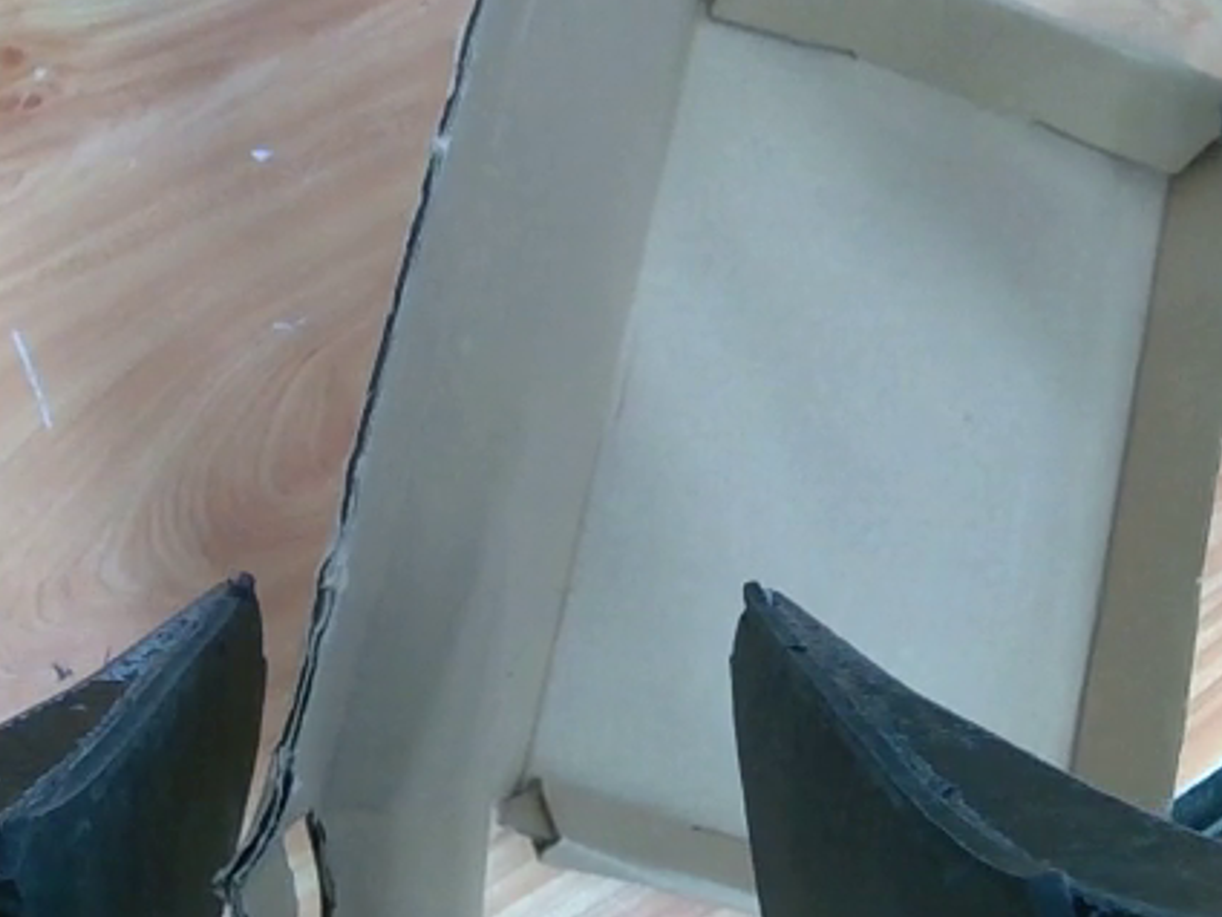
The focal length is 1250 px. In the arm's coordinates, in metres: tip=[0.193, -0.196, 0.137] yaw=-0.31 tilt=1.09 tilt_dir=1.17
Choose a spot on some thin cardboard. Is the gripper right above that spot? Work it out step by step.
Thin cardboard: pixel (822, 298)
Where the gripper would land: (398, 656)
Error right in the picture ≈ 0.100 m
Error up in the picture ≈ 0.088 m
Picture right, in the arm's axes = (cos(yaw), sin(yaw)) = (cos(-0.31), sin(-0.31)) = (0.952, -0.305)
Picture up, in the arm's axes = (-sin(yaw), cos(yaw)) = (0.305, 0.952)
Move = error right × picture right + error up × picture up = 0.100 × (0.952, -0.305) + 0.088 × (0.305, 0.952) = (0.122, 0.053) m
Goal = tip + move = (0.193, -0.196) + (0.122, 0.053) = (0.315, -0.143) m
Distance to move = √(0.122² + 0.053²) = 0.133 m
Lined up (within 0.02 m)? 0.133 ≥ 0.02, so no
